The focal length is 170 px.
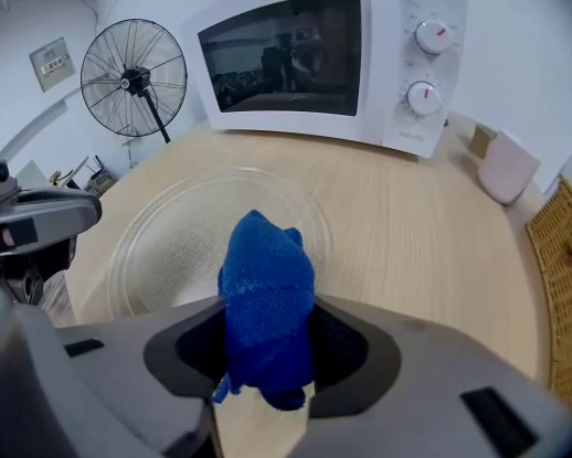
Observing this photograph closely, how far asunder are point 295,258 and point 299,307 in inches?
1.00

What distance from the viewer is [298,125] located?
0.847ft

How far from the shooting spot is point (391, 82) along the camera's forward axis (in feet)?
0.457

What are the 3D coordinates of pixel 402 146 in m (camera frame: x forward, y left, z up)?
(0.206, -0.175, 0.119)

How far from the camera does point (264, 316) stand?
7.3 centimetres

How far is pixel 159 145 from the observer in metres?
1.856

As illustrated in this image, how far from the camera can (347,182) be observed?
202 mm

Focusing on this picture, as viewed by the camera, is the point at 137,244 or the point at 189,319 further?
the point at 137,244

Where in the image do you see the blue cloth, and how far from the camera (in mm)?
[266, 296], 77 mm

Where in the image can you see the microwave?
(326, 54)

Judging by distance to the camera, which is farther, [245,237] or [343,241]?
[343,241]

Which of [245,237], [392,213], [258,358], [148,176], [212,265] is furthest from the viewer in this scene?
[148,176]

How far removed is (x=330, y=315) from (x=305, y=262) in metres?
0.031

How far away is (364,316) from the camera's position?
7.2cm

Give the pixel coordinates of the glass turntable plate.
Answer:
(165,242)

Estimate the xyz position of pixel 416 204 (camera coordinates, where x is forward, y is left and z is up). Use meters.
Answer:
(0.172, -0.156, 0.026)

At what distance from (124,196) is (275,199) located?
30.7cm

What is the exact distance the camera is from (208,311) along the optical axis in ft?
0.260

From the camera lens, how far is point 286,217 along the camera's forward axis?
0.570 ft

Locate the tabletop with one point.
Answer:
(434,236)

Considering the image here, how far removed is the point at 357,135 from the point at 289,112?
11.7cm
